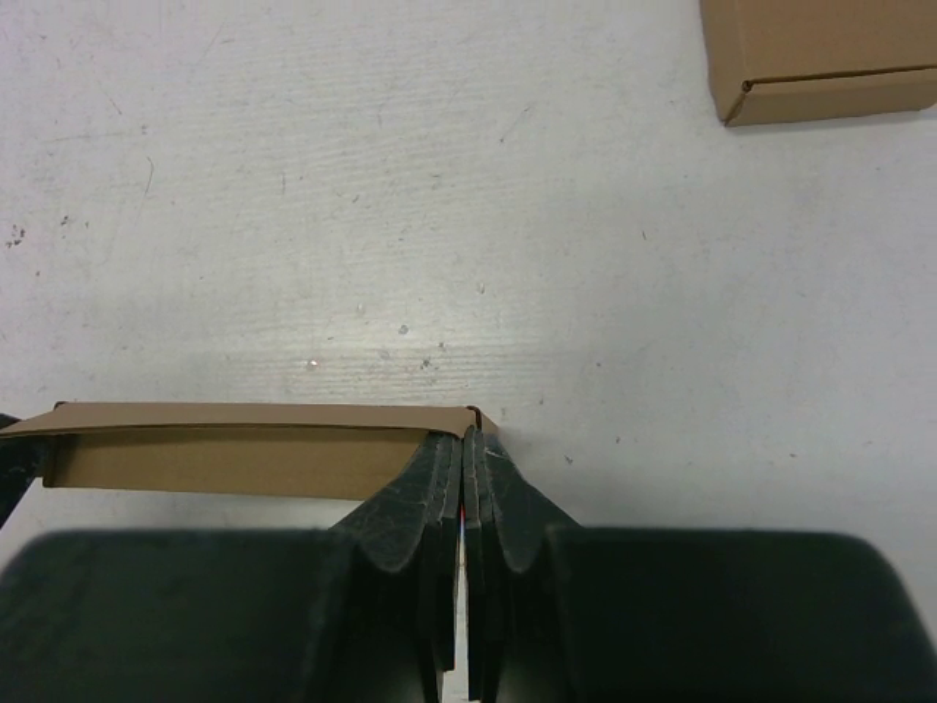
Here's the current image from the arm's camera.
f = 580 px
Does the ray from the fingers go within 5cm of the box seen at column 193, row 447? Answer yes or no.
No.

